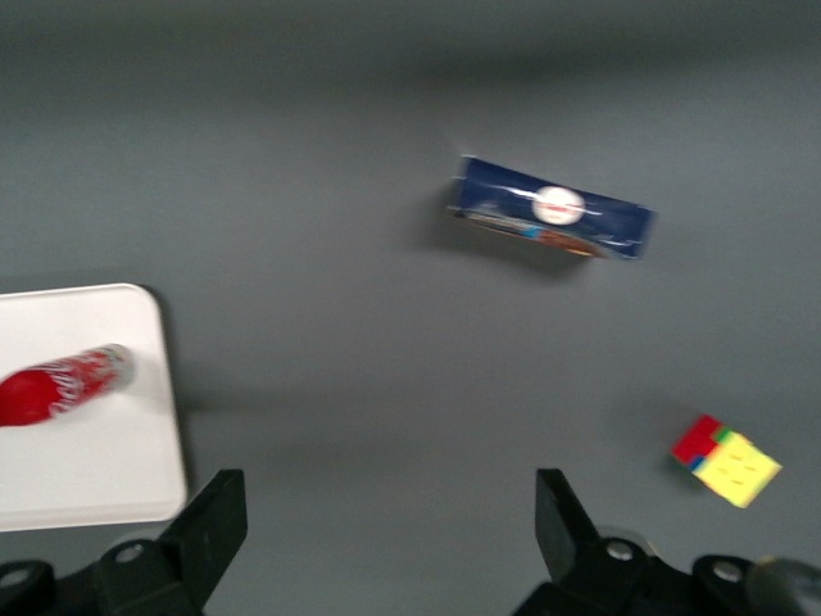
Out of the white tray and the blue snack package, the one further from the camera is the white tray.
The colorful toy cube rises 5.7 cm from the table.
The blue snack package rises 12.9 cm from the table.
